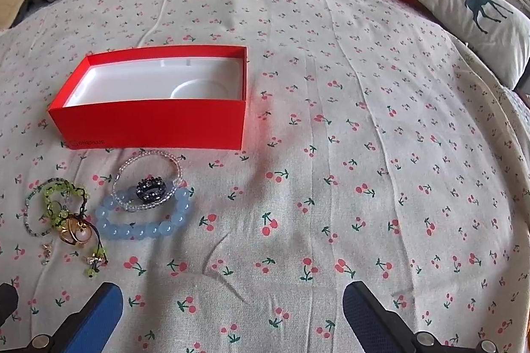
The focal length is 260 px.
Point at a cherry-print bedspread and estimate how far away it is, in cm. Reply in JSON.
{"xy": [381, 166], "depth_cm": 22.0}
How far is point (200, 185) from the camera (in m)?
0.212
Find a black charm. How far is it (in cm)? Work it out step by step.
Location: (152, 187)
Opposite edges: (136, 193), (166, 187)
Size in pixels = √((166 − 136)² + (193 − 187)²) = 31 px
Real size ≈ 2.4 cm
Distance = focal length × real size ÷ size in pixels = 260 × 2.4 ÷ 31 = 20.1 cm
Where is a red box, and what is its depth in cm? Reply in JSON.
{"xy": [97, 109], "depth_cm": 18.4}
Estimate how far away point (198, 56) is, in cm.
23.2
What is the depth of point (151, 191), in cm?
19.9
